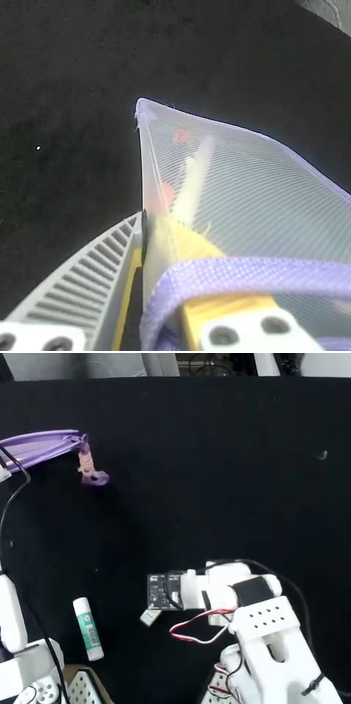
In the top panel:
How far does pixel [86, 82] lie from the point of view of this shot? The depth of pixel [86, 82] is 10.8 inches.
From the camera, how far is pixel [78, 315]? Measured from the camera, pixel [78, 315] is 3.3 inches away.
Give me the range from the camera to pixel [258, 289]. From where the picture was taken, pixel [258, 289] is about 3.3 inches away.
